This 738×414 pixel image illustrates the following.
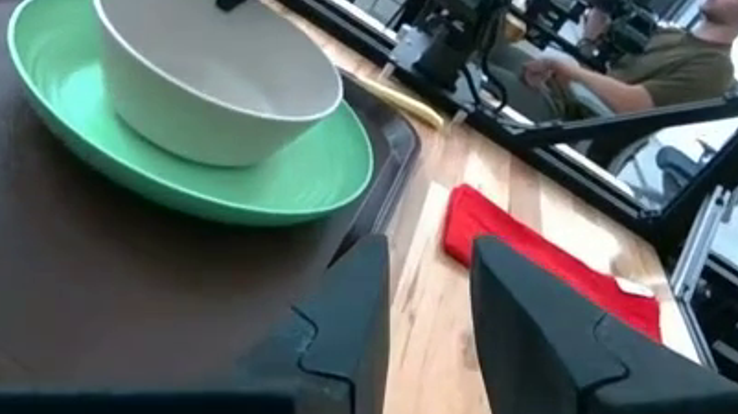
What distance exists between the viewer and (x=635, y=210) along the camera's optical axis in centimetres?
80.2

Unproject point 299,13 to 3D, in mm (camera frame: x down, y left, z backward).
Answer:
(-255, 92, -773)

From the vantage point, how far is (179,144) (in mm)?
359

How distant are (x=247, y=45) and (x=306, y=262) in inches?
7.37

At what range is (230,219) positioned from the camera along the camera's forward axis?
1.139 ft

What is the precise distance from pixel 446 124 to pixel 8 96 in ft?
1.62

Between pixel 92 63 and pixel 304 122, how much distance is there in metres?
0.17

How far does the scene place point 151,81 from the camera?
12.86 inches

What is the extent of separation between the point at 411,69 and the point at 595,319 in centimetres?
70.3

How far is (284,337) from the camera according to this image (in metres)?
0.07

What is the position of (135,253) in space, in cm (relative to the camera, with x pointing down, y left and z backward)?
(2.4, 12.4, -32.3)

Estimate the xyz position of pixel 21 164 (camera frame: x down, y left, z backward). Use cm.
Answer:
(-2.3, 18.9, -32.7)

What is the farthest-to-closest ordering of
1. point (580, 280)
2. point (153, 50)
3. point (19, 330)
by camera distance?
point (580, 280) → point (153, 50) → point (19, 330)

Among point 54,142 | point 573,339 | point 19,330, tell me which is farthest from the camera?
point 54,142

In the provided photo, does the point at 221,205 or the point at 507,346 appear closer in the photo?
the point at 507,346

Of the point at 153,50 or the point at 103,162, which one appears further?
the point at 153,50

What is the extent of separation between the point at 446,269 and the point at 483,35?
0.37 metres

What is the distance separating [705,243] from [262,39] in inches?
23.12

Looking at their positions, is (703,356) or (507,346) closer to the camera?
(507,346)

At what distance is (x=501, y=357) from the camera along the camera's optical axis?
8.9 centimetres

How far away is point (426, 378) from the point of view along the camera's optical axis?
373 mm

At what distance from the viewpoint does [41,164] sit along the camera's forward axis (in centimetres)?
33.5

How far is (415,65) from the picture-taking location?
758mm
